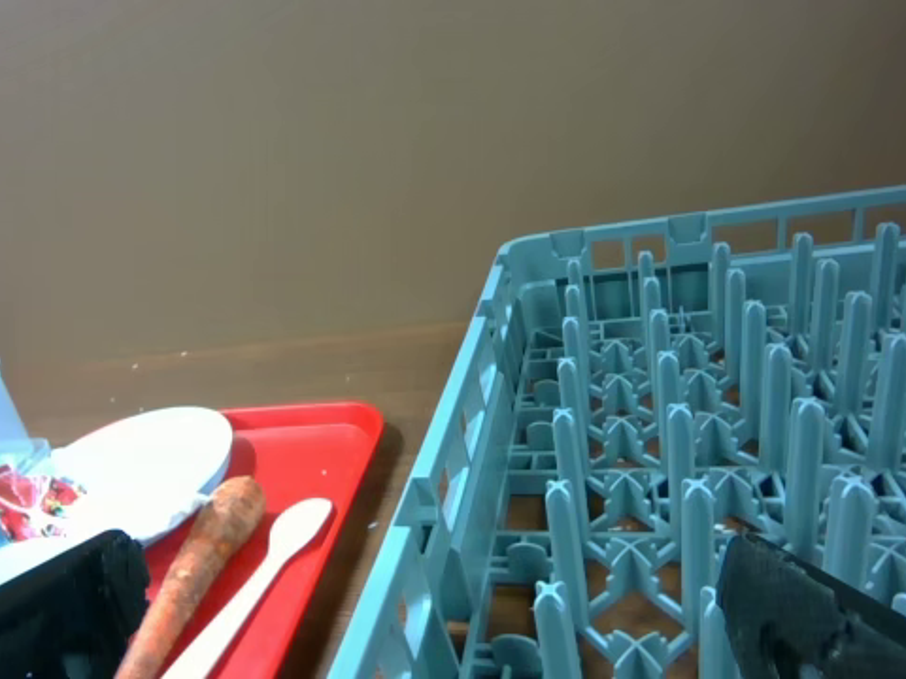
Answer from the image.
**Question:** Which direction must the rough orange-brown carrot stick at [233, 512] be moved, horizontally, to be centred in the photograph?
**Answer:** right

**Question:** From the camera's perspective, does the hand sit right or left of the spoon at [299, 521]?
**Answer:** right

